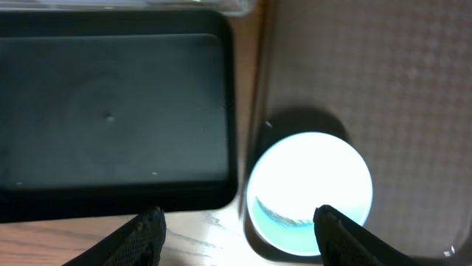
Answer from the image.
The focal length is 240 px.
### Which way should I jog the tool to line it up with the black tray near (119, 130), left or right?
Left

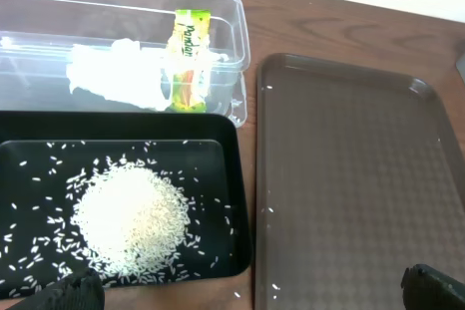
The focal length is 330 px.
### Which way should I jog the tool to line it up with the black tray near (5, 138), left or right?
Left

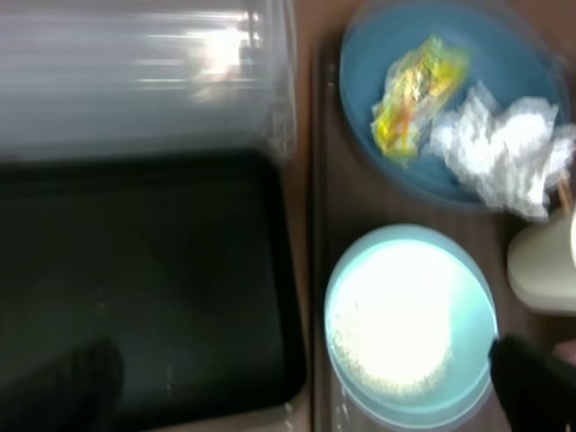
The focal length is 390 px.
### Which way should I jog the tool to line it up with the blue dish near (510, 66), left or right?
Right

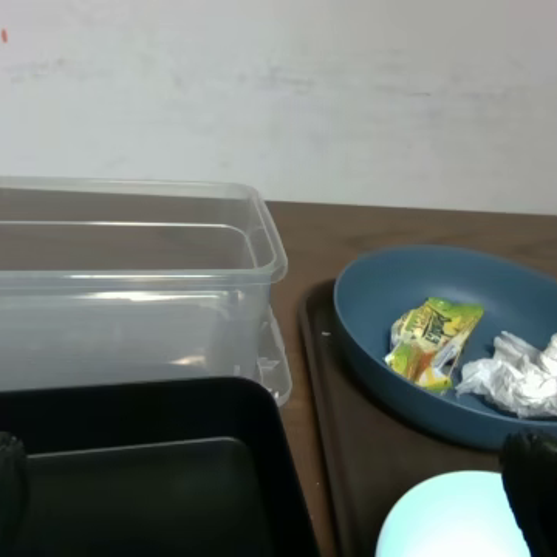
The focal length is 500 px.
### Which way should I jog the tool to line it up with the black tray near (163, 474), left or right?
Left

